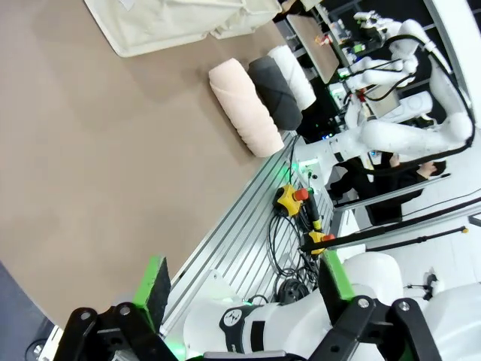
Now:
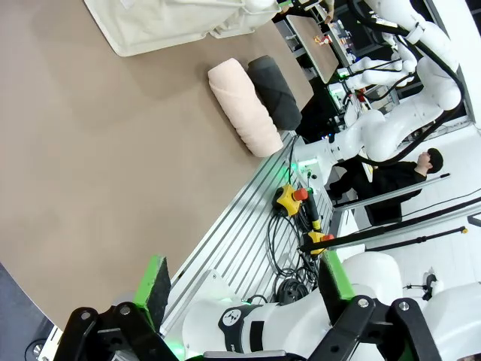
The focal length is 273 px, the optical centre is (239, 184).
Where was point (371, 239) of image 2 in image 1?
[372, 239]
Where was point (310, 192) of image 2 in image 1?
[310, 192]
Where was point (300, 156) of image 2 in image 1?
[300, 156]
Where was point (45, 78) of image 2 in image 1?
[46, 79]
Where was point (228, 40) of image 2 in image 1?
[228, 40]
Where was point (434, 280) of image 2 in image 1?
[435, 279]
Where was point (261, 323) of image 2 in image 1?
[262, 323]
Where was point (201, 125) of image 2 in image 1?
[202, 125]
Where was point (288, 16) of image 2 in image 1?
[288, 16]
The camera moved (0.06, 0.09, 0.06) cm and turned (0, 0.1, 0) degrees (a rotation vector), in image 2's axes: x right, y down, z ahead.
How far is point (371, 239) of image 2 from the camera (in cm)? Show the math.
In image 1: (372, 239)
Lens distortion: too large to triangulate
Depth by eye: about 71.5 cm
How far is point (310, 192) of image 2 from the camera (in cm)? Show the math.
In image 1: (310, 192)
Lens distortion: small
Corrected for the turn = (310, 192) rotated by (0, -0.1, 0) degrees = (309, 192)
Shift in x = 309 - 310 = -1 px, too small to triangulate
Depth by eye: about 100.6 cm
